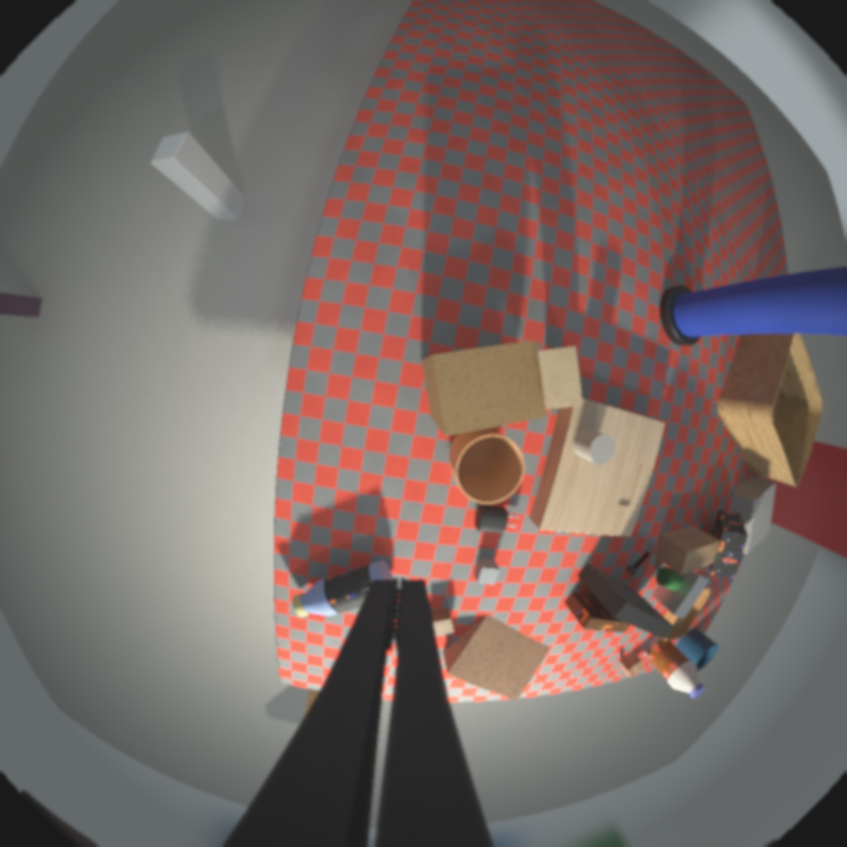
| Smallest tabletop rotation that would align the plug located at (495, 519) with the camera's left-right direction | 9° |
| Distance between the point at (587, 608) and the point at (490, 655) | 15.7 cm |
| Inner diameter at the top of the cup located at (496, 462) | 6.4 cm |
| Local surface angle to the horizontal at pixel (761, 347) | 90° |
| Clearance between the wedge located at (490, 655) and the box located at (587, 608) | 7.8 cm |
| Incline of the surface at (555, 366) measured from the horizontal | 28° |
